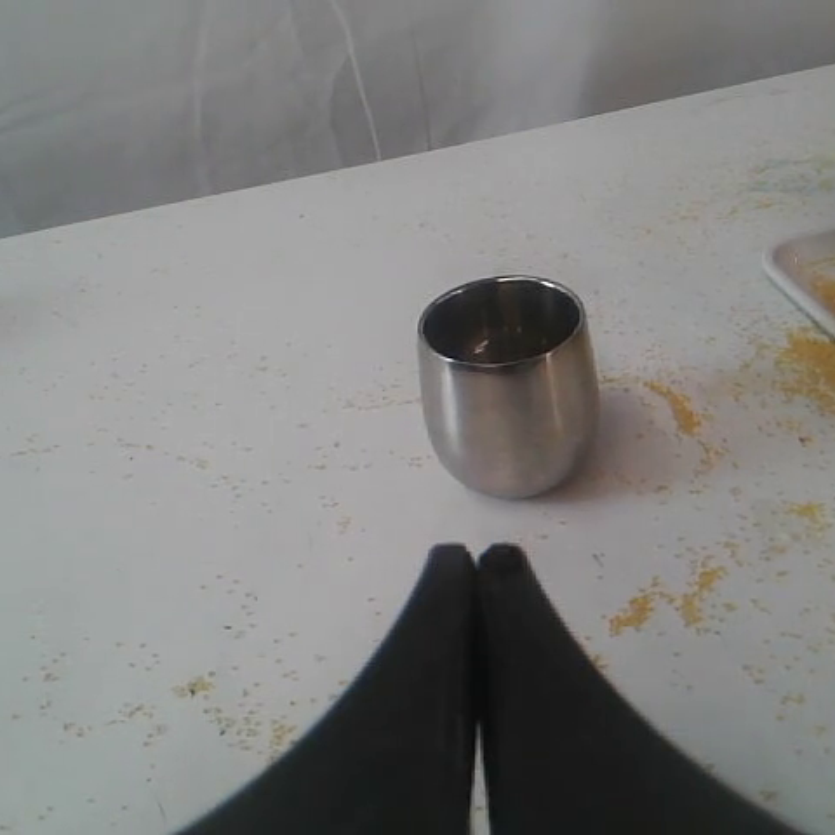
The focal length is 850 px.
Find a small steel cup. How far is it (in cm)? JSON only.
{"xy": [484, 421], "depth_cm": 31.9}
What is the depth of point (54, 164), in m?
0.714
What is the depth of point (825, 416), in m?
0.375
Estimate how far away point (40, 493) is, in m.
0.398
